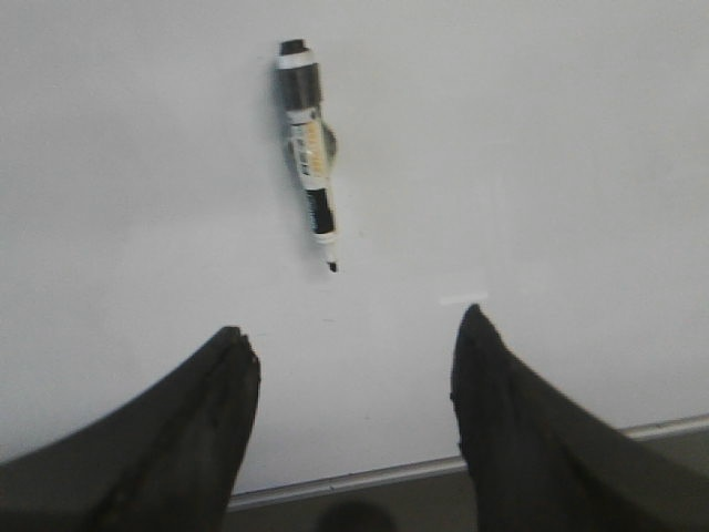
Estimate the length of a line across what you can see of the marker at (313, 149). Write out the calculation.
Physical span ~ 12.8 cm
Endpoints: (291, 40), (336, 264)
Span in the image = sqrt((336 - 291)**2 + (264 - 40)**2) = 228 px
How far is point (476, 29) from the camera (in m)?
0.289
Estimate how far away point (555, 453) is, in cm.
7.4
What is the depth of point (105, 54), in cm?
27.9
